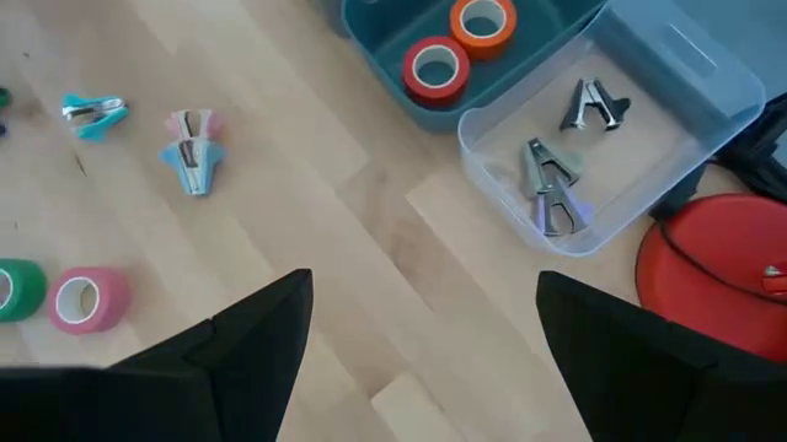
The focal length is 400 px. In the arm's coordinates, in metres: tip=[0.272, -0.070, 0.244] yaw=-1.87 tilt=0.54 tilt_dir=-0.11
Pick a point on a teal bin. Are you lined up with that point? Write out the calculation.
Teal bin: pixel (386, 23)
Spot straight below the gripper: (434, 289)
Gap right in the image ≈ -0.041 m
Gap up in the image ≈ 0.253 m
Image right, in the arm's axes = (cos(yaw), sin(yaw)) = (cos(-1.87), sin(-1.87)) = (-0.295, -0.956)
Image up, in the arm's axes = (-sin(yaw), cos(yaw)) = (0.956, -0.295)
Move = gap right × image right + gap up × image up = -0.041 × (-0.295, -0.956) + 0.253 × (0.956, -0.295) = (0.254, -0.035) m
Goal = tip + move = (0.272, -0.070) + (0.254, -0.035) = (0.526, -0.105) m
Length of the move = √(0.254² + (-0.035)²) = 0.256 m
Lined up (within 0.02 m)? 0.256 ≥ 0.02, so no
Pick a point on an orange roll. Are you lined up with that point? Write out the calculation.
Orange roll: pixel (485, 47)
Spot straight below the gripper: (434, 289)
Gap right in the image ≈ 0.051 m
Gap up in the image ≈ 0.220 m
Image right, in the arm's axes = (cos(yaw), sin(yaw)) = (cos(-1.87), sin(-1.87)) = (-0.295, -0.956)
Image up, in the arm's axes = (-sin(yaw), cos(yaw)) = (0.956, -0.295)
Move = gap right × image right + gap up × image up = 0.051 × (-0.295, -0.956) + 0.220 × (0.956, -0.295) = (0.195, -0.114) m
Goal = tip + move = (0.272, -0.070) + (0.195, -0.114) = (0.467, -0.184) m
Length of the move = √(0.195² + (-0.114)²) = 0.226 m
Lined up (within 0.02 m)? 0.226 ≥ 0.02, so no
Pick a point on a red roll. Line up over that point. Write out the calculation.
Red roll: pixel (435, 49)
Spot straight below the gripper: (434, 289)
Gap right in the image ≈ 0.005 m
Gap up in the image ≈ 0.221 m
Image right, in the arm's axes = (cos(yaw), sin(yaw)) = (cos(-1.87), sin(-1.87)) = (-0.295, -0.956)
Image up, in the arm's axes = (-sin(yaw), cos(yaw)) = (0.956, -0.295)
Move = gap right × image right + gap up × image up = 0.005 × (-0.295, -0.956) + 0.221 × (0.956, -0.295) = (0.210, -0.070) m
Goal = tip + move = (0.272, -0.070) + (0.210, -0.070) = (0.482, -0.140) m
Length of the move = √(0.210² + (-0.070)²) = 0.221 m
Lined up to begin with (within 0.02 m)? 0.221 ≥ 0.02, so no
